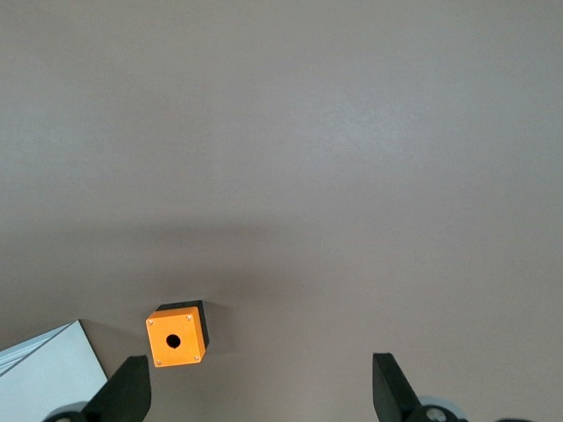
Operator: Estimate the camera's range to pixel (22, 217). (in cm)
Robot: Around 60.9 centimeters.
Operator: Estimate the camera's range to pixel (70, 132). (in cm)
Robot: Around 59.2 centimeters.
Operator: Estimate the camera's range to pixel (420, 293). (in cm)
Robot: Around 60.2 centimeters.
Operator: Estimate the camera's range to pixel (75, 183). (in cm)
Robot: Around 60.1 centimeters.
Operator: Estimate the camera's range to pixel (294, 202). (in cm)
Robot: Around 59.3 centimeters.
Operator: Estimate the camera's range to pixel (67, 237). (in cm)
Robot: Around 61.1 centimeters.
